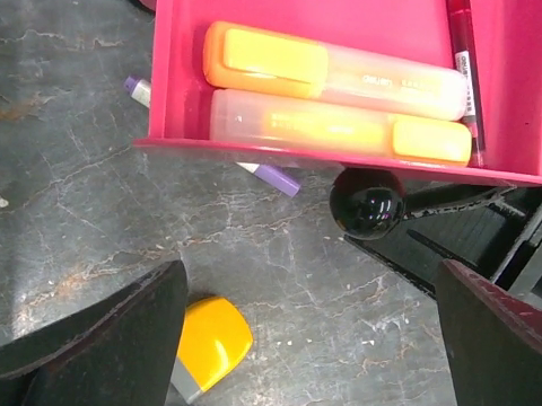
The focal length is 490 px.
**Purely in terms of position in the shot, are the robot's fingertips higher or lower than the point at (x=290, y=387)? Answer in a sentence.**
In the shot, the robot's fingertips appear higher than the point at (x=290, y=387).

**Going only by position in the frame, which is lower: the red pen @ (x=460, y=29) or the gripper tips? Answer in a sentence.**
In the frame, the gripper tips appear lower than the red pen @ (x=460, y=29).

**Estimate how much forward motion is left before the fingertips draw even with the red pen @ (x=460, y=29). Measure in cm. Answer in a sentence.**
In the gripper's forward direction, the gap from the tips to the red pen @ (x=460, y=29) measures 13.0 cm.

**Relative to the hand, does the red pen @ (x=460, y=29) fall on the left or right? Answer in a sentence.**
To center on the red pen @ (x=460, y=29), the arm must translate right.

